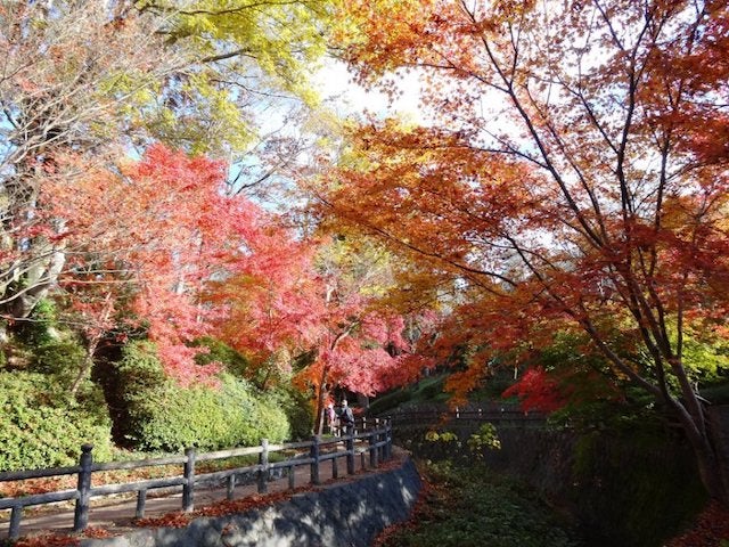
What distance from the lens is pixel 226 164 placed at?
570 inches

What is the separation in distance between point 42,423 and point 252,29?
890 centimetres

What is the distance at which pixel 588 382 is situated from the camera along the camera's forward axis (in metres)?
11.6

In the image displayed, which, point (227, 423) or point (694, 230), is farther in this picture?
point (227, 423)

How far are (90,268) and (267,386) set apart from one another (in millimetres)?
6775

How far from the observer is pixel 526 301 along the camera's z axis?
774 cm

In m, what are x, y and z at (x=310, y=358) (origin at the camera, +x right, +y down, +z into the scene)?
(-2.23, 3.50, 21.62)

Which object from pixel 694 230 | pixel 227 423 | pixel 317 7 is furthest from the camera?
pixel 227 423

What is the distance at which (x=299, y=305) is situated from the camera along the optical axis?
579 inches

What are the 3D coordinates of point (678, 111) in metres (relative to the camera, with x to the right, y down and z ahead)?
(4.15, -2.14, 6.92)

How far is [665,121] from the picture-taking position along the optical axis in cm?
689

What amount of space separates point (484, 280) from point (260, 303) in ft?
24.6

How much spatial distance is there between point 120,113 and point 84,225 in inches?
168

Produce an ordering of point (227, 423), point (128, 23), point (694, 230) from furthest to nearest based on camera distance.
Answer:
point (227, 423)
point (128, 23)
point (694, 230)

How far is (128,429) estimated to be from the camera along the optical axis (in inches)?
461

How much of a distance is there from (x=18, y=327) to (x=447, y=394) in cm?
2278

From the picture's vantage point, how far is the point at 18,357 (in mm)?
10859

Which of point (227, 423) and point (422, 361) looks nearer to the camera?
point (422, 361)

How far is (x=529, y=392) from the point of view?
1653cm

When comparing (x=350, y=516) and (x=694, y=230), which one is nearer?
(x=694, y=230)

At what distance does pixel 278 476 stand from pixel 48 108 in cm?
879

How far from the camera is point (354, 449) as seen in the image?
11.7m

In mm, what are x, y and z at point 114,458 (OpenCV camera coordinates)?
(-4976, 3684, 10422)
